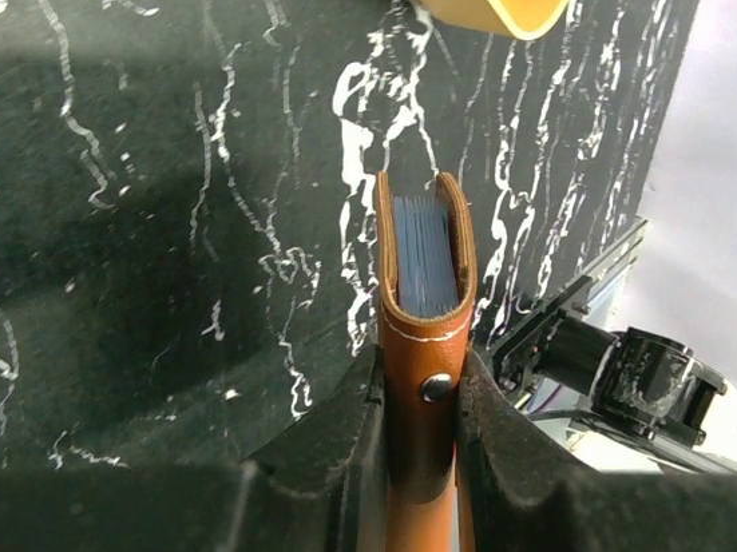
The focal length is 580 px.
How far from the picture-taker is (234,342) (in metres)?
0.220

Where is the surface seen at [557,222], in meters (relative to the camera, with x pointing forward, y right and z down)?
(0.458, 0.154, -0.044)

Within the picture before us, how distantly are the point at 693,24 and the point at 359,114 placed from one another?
1.811ft

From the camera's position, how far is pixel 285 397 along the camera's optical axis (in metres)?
0.257

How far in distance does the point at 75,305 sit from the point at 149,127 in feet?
0.172

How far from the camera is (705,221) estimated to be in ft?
2.143

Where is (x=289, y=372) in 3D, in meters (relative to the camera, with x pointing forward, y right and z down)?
(0.253, -0.033, 0.041)

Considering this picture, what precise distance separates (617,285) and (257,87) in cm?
64.5

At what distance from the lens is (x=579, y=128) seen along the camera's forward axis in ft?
1.385

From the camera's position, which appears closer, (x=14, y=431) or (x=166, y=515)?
(x=166, y=515)

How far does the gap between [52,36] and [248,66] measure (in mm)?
55

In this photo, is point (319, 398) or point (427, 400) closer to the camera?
point (427, 400)

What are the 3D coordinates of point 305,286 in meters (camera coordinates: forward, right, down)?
(0.240, -0.025, 0.004)

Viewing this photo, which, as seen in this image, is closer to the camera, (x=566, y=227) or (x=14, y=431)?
(x=14, y=431)

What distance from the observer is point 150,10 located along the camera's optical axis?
0.500ft

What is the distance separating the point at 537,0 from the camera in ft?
0.758

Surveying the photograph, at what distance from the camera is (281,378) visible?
0.819ft

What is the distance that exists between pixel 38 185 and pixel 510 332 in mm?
374

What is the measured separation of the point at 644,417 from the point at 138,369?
396 millimetres

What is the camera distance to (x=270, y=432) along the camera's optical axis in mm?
258

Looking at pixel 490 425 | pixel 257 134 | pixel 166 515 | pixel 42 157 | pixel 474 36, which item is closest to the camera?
pixel 166 515

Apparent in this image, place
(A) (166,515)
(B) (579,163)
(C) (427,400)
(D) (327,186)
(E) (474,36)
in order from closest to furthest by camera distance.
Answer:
(A) (166,515), (C) (427,400), (D) (327,186), (E) (474,36), (B) (579,163)

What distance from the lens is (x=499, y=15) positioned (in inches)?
7.65
